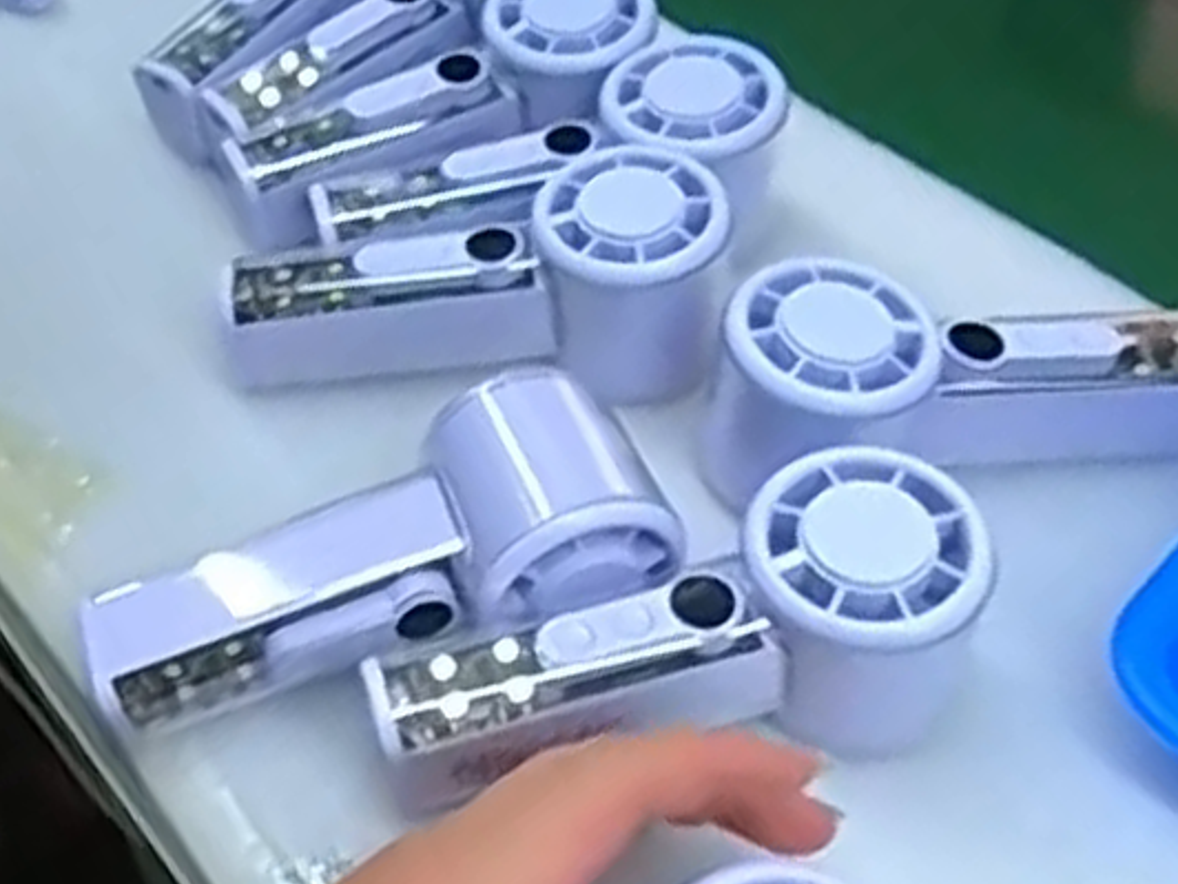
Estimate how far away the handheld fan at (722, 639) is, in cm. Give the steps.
Endpoints: (406, 808), (990, 536)
Actual size ≈ 15.8 cm
Apparent size = sqrt((990 - 406)^2 + (808 - 536)^2) = 644 px
Focal length ≈ 1560 px
Distance from the camera = focal length * actual size / apparent size = 1560 * 15.8 / 644 = 38.3 cm
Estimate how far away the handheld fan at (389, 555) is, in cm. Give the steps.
Endpoints: (79, 626), (645, 465)
Actual size ≈ 15.2 cm
Apparent size = sqrt((645 - 79)^2 + (626 - 465)^2) = 588 px
Distance from the camera = focal length * actual size / apparent size = 1560 * 15.2 / 588 = 40.3 cm
